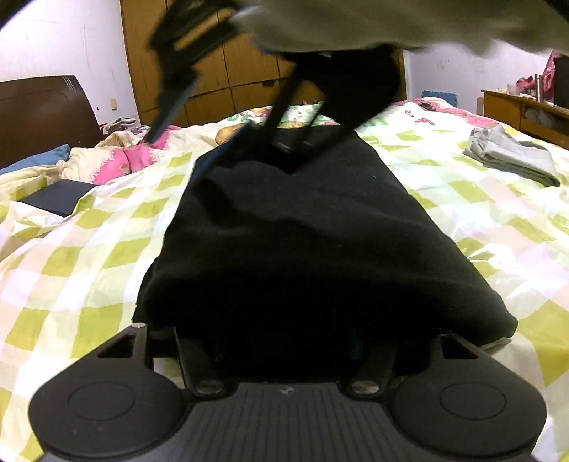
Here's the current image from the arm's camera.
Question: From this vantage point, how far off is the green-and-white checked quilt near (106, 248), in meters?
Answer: Roughly 0.273 m from the viewpoint.

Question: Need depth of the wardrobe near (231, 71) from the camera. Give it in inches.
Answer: It's roughly 70.9 in from the lens.

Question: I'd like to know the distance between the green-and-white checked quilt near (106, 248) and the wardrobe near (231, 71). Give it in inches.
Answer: About 82.7 in, straight-line.

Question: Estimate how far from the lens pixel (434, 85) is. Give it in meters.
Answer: About 2.115 m from the camera.

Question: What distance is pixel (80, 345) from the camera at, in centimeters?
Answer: 16.4 cm.

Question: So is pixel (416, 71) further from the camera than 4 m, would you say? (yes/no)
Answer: no

